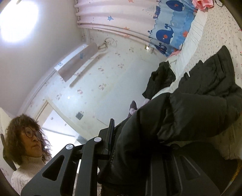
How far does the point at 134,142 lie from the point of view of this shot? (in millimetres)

It's about 66 mm away.

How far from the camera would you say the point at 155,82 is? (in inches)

Somewhere near 42.8 in.

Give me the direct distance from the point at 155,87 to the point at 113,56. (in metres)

It's about 1.139 m.

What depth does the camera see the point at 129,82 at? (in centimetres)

Its depth is about 147.8 cm.

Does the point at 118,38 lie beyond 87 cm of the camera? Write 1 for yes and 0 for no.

1

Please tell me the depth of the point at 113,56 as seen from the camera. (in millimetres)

Looks like 1764 mm.

